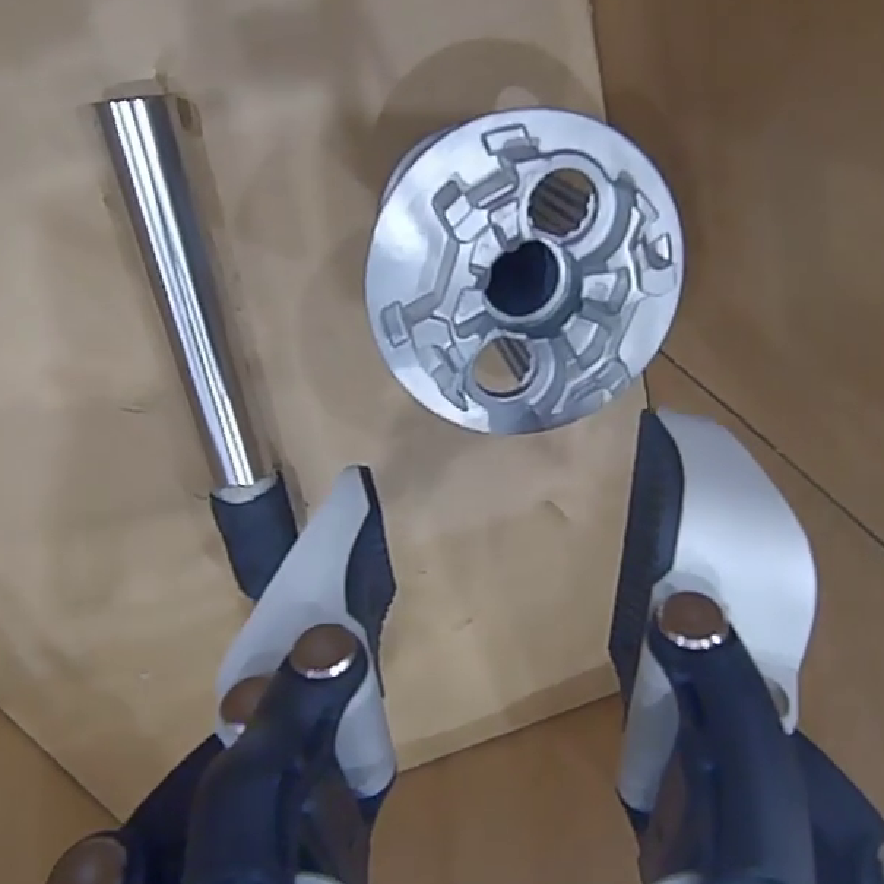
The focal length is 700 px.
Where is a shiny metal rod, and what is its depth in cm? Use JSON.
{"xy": [148, 129], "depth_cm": 13.7}
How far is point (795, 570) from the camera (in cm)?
9.2
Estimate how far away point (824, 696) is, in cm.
16.8
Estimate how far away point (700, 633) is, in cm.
8.6
